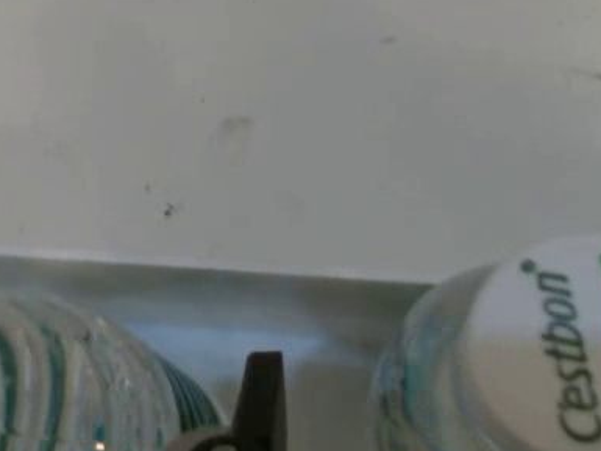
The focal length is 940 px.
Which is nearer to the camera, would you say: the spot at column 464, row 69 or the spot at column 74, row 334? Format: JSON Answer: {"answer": "spot at column 74, row 334"}
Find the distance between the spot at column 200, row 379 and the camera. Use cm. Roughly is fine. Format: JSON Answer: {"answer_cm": 31}
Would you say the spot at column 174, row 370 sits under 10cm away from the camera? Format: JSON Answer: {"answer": false}
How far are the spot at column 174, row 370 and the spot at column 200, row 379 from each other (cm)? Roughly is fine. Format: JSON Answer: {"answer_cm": 7}
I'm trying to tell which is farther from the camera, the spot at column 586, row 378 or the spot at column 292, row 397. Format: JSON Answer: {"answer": "spot at column 292, row 397"}
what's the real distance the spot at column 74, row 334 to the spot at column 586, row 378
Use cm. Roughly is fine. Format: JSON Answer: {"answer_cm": 10}
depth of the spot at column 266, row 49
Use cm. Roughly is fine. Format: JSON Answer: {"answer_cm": 35}
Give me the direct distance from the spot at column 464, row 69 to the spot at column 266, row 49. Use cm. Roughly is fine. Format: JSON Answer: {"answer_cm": 7}
